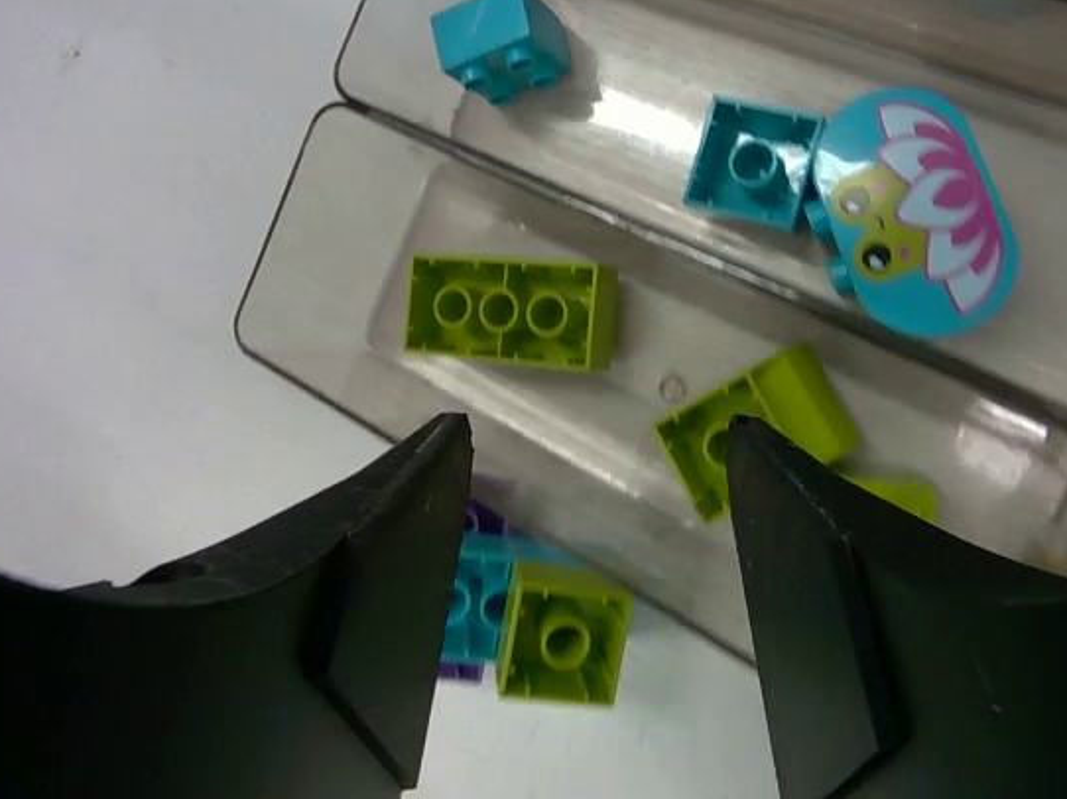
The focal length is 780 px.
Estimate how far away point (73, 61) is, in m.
0.344
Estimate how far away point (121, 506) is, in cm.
31.9
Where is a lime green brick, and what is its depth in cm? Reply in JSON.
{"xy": [477, 307], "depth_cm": 24.0}
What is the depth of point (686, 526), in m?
0.236
